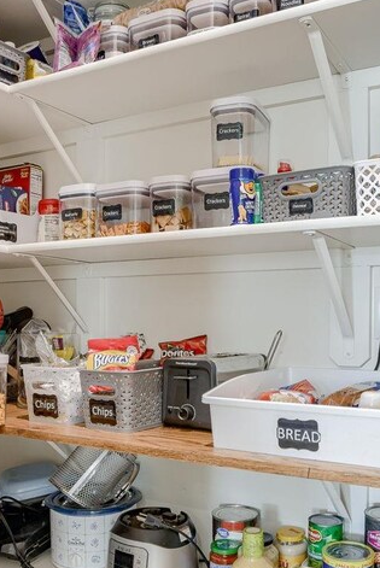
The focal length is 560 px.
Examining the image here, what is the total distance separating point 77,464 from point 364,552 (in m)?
0.82

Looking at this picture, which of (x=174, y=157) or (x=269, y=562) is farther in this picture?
(x=174, y=157)

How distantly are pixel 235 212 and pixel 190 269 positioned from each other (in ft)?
1.37

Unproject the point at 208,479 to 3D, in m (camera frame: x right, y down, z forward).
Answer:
(0.05, 0.56, 1.54)

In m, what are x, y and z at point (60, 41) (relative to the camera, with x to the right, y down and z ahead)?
(-0.34, -0.64, 1.59)

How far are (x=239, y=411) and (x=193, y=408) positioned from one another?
207 millimetres

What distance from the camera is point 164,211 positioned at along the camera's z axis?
1.38 metres

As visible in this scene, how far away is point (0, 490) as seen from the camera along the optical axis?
5.52ft

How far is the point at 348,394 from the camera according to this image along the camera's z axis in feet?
3.66

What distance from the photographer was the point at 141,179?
1745 millimetres

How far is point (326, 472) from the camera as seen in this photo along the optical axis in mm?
938

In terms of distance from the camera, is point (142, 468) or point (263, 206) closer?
point (263, 206)

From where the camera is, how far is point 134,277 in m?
1.73

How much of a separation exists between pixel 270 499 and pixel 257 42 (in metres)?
1.11

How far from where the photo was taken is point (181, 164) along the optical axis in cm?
166

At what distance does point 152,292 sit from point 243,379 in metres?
0.59

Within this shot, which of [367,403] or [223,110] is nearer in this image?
[367,403]

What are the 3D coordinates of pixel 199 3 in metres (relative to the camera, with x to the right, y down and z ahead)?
(0.03, -0.65, 1.37)

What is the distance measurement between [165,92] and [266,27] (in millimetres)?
447

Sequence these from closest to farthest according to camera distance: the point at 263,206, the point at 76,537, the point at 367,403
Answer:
1. the point at 367,403
2. the point at 263,206
3. the point at 76,537

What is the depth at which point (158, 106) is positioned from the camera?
1.70 meters

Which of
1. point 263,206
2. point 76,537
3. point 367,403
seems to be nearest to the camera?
point 367,403

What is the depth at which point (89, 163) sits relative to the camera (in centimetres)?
183
